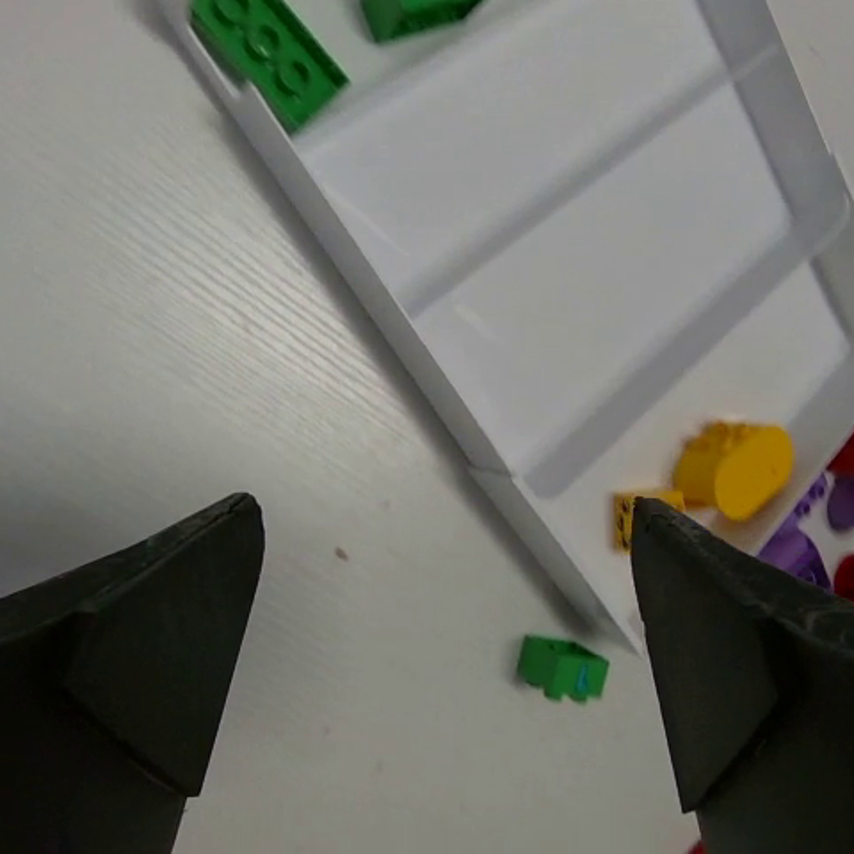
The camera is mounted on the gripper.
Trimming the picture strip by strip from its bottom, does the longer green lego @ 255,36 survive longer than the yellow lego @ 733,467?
yes
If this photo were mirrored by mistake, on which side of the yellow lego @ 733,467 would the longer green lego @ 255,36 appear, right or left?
right
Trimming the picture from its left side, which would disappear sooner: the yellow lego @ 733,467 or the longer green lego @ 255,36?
the longer green lego
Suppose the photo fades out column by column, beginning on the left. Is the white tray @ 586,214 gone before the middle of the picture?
no
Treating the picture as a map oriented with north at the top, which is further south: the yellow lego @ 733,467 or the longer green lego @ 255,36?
the yellow lego
